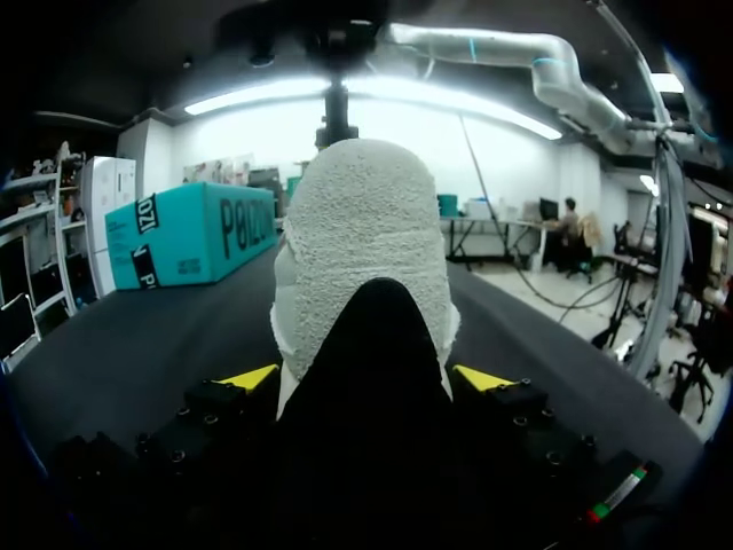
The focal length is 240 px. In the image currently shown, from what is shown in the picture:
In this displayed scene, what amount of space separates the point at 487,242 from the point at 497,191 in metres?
0.826

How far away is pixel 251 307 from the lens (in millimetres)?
239

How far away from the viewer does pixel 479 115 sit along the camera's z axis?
9.271ft

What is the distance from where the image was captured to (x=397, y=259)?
0.307ft

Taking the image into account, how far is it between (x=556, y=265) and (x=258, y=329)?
14.228ft

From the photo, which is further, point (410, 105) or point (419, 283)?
point (410, 105)

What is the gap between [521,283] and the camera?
2616 millimetres

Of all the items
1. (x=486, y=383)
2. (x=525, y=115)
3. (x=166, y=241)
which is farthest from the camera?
(x=525, y=115)

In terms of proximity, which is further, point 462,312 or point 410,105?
point 410,105

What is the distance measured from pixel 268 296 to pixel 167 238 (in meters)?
0.216

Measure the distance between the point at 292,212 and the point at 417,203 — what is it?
0.175 feet

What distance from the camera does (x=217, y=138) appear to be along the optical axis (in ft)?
8.276

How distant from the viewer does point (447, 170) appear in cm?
304.8

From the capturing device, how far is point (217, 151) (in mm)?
2583

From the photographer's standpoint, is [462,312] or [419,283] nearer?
[419,283]

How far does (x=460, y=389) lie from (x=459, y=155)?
370.5 cm

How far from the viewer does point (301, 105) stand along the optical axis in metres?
2.581

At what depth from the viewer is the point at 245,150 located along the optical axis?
2.650 meters

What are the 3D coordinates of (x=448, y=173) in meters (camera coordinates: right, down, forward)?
(1.146, -1.525, 3.061)

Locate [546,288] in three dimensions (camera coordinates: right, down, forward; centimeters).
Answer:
(221.4, 8.7, 239.5)

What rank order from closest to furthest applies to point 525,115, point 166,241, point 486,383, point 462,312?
point 486,383
point 462,312
point 166,241
point 525,115

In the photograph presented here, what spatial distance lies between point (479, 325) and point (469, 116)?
3943mm

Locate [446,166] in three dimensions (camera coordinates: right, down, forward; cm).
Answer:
(111.3, -162.1, 303.5)
